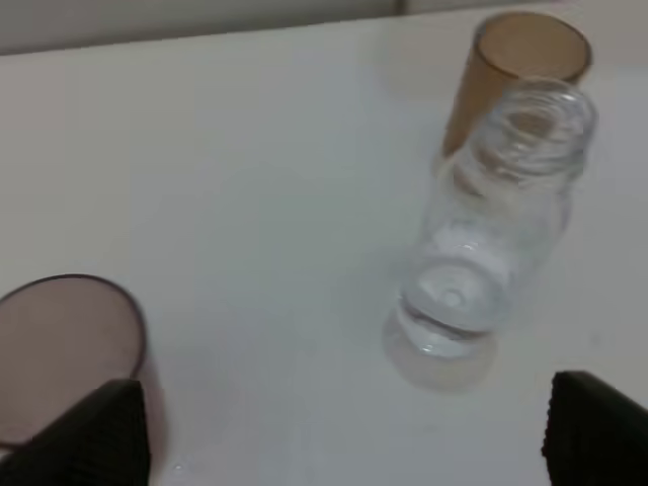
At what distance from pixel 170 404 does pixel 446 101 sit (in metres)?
0.285

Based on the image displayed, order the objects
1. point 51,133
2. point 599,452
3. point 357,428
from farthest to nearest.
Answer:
point 51,133
point 357,428
point 599,452

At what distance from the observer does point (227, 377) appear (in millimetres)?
303

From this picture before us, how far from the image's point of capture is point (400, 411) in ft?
0.977

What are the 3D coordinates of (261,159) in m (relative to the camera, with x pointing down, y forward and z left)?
(-0.057, 0.398, 0.044)

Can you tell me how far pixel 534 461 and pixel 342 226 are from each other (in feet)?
0.534

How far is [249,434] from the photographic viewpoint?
0.287 metres

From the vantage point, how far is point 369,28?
19.58 inches

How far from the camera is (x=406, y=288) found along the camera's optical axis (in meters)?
0.341

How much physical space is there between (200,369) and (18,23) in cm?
31.1

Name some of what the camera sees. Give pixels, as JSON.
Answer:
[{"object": "bottle", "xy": [495, 224]}]

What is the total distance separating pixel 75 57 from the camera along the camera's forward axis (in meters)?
0.452

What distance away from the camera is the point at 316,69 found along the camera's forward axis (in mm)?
461

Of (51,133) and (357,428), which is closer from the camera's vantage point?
(357,428)

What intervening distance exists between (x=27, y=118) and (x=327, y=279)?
0.232 m

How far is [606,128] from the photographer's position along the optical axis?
43.9 centimetres

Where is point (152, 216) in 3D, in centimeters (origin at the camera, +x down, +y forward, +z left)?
(-1.8, 36.4, 10.5)
